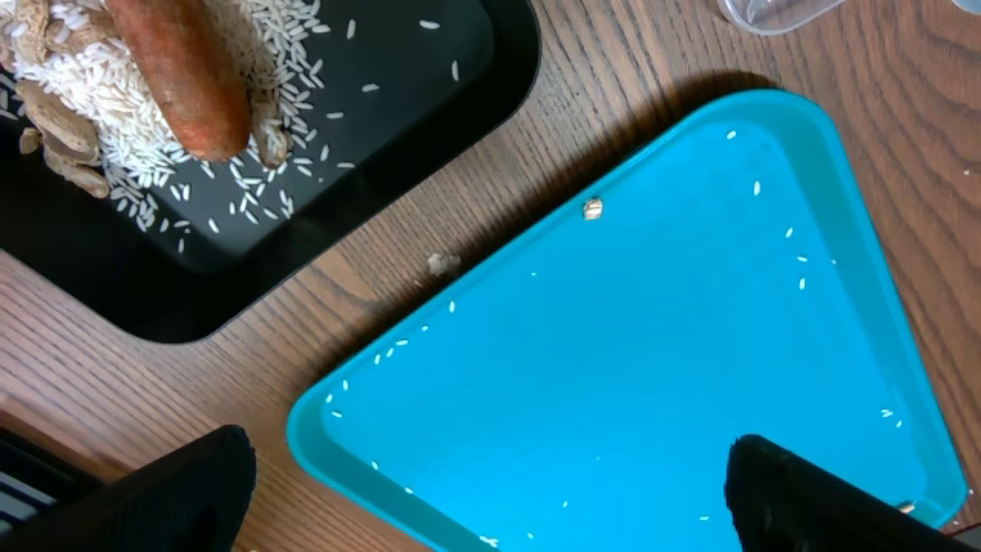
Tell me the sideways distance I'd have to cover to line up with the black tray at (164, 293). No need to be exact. Left by 14 centimeters
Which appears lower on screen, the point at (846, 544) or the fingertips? The point at (846, 544)
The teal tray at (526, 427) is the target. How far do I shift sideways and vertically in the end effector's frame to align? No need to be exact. Right by 2 centimeters and down by 13 centimeters
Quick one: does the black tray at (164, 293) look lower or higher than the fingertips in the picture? Higher
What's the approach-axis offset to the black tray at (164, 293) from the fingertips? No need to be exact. 11 centimeters
